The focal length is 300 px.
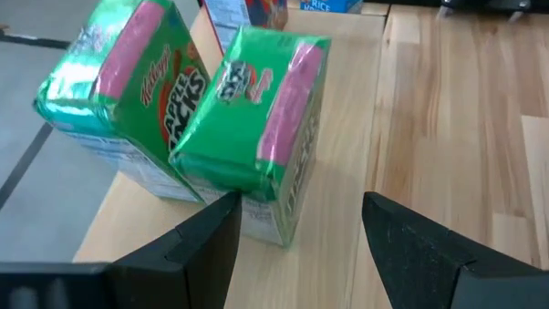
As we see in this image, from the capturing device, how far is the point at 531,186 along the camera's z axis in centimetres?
34.5

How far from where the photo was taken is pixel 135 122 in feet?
0.436

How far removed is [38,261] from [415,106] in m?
1.580

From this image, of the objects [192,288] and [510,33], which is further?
[510,33]

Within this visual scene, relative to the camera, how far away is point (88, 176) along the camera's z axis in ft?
4.713

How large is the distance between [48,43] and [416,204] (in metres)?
2.392

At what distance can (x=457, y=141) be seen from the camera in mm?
382

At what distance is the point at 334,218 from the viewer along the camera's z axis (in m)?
0.209

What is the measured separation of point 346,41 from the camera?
284 millimetres

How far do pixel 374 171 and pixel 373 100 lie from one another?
0.150m

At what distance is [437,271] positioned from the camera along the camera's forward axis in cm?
6.3

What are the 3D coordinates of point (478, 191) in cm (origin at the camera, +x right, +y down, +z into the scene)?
(24.6, 4.5, 34.9)

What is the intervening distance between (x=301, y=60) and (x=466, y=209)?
33.0cm

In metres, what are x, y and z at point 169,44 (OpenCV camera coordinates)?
(-0.054, -0.056, 0.151)

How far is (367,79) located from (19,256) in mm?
1660

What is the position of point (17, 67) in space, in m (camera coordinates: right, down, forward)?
(-1.595, -0.538, 1.840)

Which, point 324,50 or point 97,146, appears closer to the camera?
point 324,50

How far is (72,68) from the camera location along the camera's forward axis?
0.125 m

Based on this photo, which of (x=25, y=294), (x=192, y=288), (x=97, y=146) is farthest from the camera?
(x=97, y=146)

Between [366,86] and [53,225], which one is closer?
[366,86]

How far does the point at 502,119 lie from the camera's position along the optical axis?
1.272 feet

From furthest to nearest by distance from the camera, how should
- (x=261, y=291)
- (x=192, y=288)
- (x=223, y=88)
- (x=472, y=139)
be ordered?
(x=472, y=139), (x=261, y=291), (x=223, y=88), (x=192, y=288)

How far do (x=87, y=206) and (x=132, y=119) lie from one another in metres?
1.492
